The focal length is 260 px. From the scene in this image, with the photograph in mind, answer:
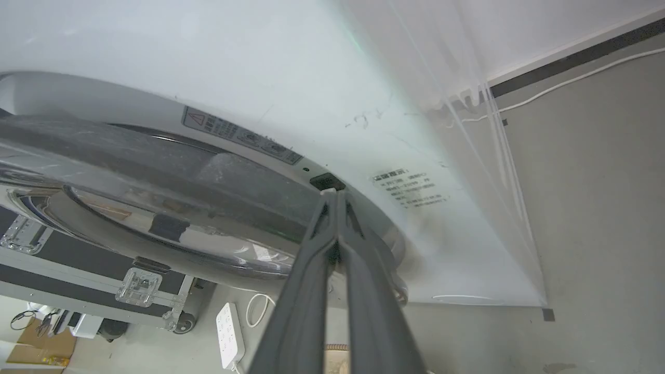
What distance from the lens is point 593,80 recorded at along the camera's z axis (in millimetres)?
556

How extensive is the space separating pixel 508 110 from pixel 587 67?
17.9cm

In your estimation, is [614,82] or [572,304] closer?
[572,304]

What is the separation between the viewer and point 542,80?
618 millimetres

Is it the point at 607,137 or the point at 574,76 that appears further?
the point at 574,76

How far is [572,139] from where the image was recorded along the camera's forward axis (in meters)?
0.532

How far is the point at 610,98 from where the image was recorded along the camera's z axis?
0.517 metres

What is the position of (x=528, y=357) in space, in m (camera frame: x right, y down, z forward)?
(0.333, 0.294, 0.414)

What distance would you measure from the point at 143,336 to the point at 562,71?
7.354ft

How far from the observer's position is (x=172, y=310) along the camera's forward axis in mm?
1008

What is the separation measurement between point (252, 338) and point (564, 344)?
0.852 meters

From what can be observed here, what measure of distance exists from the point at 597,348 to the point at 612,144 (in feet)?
1.247

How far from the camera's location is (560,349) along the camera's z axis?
0.391 m

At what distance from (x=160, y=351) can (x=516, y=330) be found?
1.583 metres

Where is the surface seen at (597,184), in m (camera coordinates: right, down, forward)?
(0.507, 0.000, 0.466)

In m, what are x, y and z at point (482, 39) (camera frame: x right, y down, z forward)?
(0.344, -0.329, 0.569)

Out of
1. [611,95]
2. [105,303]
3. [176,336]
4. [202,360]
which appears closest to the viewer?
[611,95]

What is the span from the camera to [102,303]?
853mm

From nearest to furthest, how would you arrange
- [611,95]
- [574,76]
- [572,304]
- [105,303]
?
[572,304], [611,95], [574,76], [105,303]

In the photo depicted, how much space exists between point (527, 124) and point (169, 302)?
1.345 meters

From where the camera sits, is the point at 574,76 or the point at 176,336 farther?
the point at 176,336

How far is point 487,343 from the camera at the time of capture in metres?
0.461

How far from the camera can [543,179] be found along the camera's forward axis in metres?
0.535
